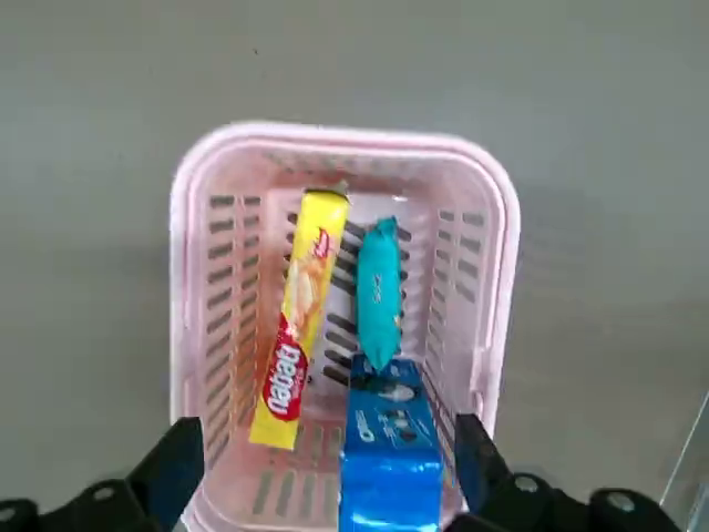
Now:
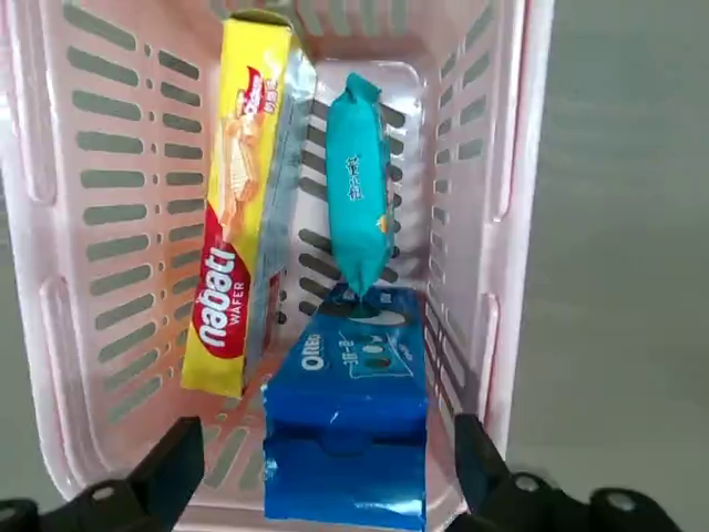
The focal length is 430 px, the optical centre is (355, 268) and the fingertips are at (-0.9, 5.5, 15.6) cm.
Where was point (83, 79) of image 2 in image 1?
[213, 239]
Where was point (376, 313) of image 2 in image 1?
[392, 386]
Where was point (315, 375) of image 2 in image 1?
[371, 446]
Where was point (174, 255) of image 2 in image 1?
[241, 340]
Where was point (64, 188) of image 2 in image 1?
[201, 315]
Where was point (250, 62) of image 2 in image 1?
[320, 224]
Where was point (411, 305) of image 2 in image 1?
[414, 376]
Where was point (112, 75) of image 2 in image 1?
[224, 228]
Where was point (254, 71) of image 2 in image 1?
[322, 230]
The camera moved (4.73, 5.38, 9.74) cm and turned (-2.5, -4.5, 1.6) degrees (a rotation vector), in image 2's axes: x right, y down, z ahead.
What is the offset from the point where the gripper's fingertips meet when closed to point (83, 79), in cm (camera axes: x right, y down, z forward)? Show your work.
In image 1: (213, 239)
Lens distortion: small
Without the rotation = (213, 239) rotated by (2.5, 4.5, -1.6) degrees = (248, 224)
Shift in x = 248 − 83 = 165 px
Pixels from centre = 248 − 355 = -107 px
Depth = (focal length × move right − pixels from centre × move ahead) / shift = (430 × 4.73 − (-107) × 9.74) / 165 = (2033.9 − (-1042.18)) / 165 = 3076.08 / 165 = 18.6 cm
Right of the camera ≈ -11.9 cm
Down from the camera ≈ -8.3 cm
From the fingertips = (right, down, depth) − fingertips = (-11.9, -8.3, 18.6) − (-0.9, 5.5, 15.6) = (-11.0, -13.8, 3.0) cm
Between the fingers? no
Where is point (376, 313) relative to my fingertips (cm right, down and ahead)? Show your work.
In image 1: (392, 386)
Lens distortion: small
Without the rotation = (392, 386) rotated by (2.5, 4.5, -1.6) degrees = (429, 366)
Shift in x = 429 − 376 = 53 px
Pixels from centre = 429 − 355 = 74 px
Depth = (focal length × move right − pixels from centre × move ahead) / shift = (430 × 4.73 − 74 × 9.74) / 53 = (2033.9 − 720.76) / 53 = 1313.14 / 53 = 24.8 cm
Right of the camera = (x − centre x) × depth / focal length = (376 − 355) × 24.8 / 430 = 1.2 cm
Down from the camera = (y − centre y) × depth / focal length = (313 − 268) × 24.8 / 430 = 2.6 cm
From the fingertips = (right, down, depth) − fingertips = (1.2, 2.6, 24.8) − (-0.9, 5.5, 15.6) = (2.1, -2.9, 9.2) cm
Between the fingers? no
